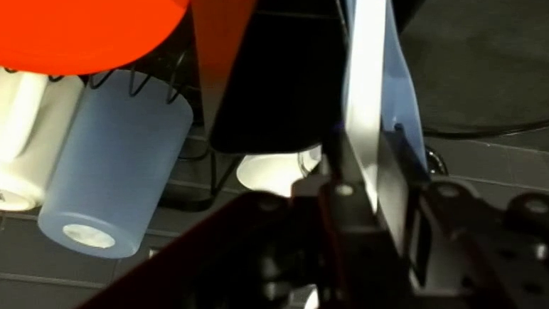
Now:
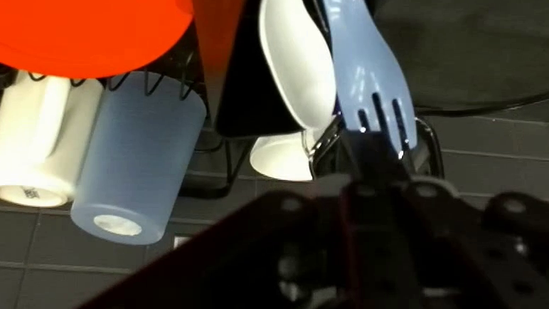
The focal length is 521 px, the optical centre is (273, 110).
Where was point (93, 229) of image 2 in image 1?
[62, 239]
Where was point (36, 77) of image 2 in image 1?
[9, 69]
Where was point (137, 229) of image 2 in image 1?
[110, 241]
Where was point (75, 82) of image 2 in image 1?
[52, 77]
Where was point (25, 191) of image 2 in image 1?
out of view
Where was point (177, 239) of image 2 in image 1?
[152, 252]
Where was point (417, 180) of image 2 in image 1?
on the gripper
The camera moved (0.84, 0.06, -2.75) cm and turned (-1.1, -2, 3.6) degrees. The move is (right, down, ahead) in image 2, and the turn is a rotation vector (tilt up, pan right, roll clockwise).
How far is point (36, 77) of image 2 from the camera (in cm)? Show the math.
In image 1: (9, 69)
Lens distortion: small
With the camera's turn undone = (9, 69) rotated by (1.1, 2, -3.6) degrees = (29, 76)
Parallax in x = 29 - 36 = -7 px, too small to triangulate
Depth ≈ 38.6 cm
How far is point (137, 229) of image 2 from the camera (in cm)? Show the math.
In image 1: (110, 241)
Lens distortion: small
With the camera's turn undone = (110, 241) rotated by (1.1, 2, -3.6) degrees = (139, 238)
Parallax in y = 238 - 229 = 9 px, too small to triangulate
Depth ≈ 38.6 cm
